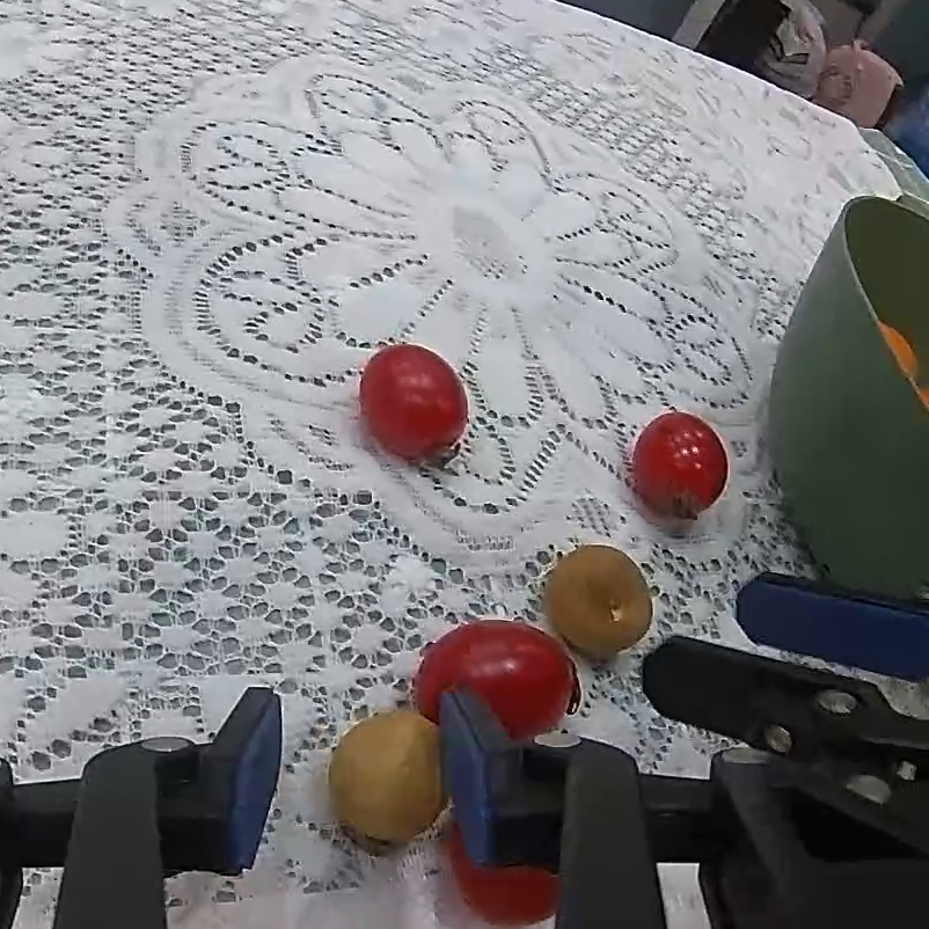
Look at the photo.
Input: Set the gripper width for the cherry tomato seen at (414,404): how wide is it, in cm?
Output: about 2.8 cm
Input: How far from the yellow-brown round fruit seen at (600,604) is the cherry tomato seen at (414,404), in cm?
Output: about 6.8 cm
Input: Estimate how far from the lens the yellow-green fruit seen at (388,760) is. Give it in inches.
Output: about 6.4 in
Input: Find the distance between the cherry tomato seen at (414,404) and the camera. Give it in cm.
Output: about 21.9 cm
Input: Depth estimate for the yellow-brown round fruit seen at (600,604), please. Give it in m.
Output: about 0.203 m
